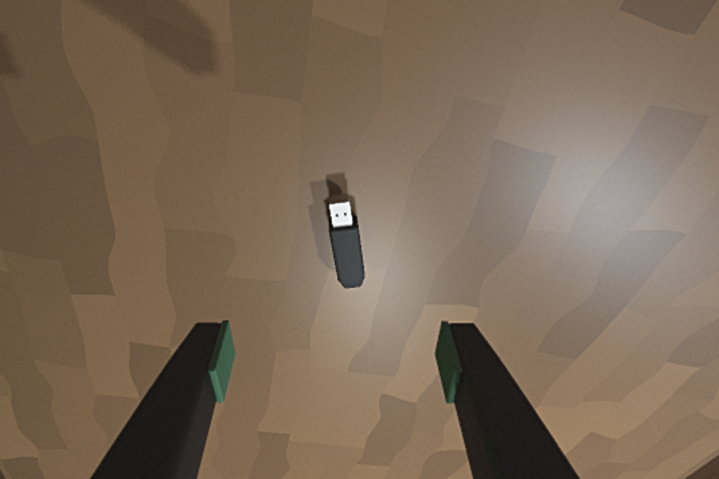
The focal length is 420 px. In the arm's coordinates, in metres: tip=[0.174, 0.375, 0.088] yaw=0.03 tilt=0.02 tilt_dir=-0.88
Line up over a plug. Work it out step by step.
Plug: at (346, 242)
Where the gripper would land: (332, 189)
Error right in the image ~ 0.005 m
Error up in the image ~ -0.020 m
Image right, in the arm's axes = (cos(yaw), sin(yaw)) = (cos(0.03), sin(0.03)) = (1.000, 0.030)
Image up, in the arm's axes = (-sin(yaw), cos(yaw)) = (-0.030, 1.000)
Move = error right * image right + error up * image up = 0.005 * (1.000, 0.030) + (-0.020) * (-0.030, 1.000) = (0.006, -0.020) m
New position = tip + move = (0.174, 0.375) + (0.006, -0.020) = (0.180, 0.355) m
Length of the move = sqrt(0.006**2 + (-0.020)**2) = 0.021 m
Already lined up (within 0.02 m)? 0.021 >= 0.02, so no
